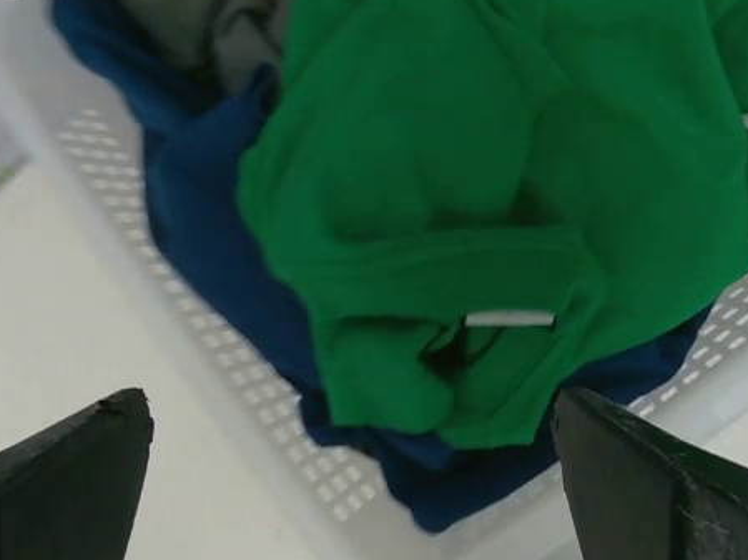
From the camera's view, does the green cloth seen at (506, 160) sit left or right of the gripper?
Right.

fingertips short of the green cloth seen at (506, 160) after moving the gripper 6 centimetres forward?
Yes.

